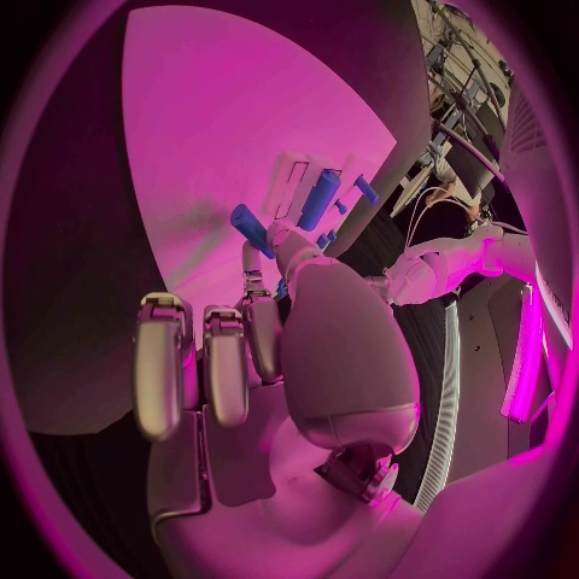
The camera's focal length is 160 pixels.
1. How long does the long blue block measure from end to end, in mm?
About 65 mm
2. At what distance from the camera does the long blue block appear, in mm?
About 161 mm
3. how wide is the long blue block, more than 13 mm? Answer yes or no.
Yes
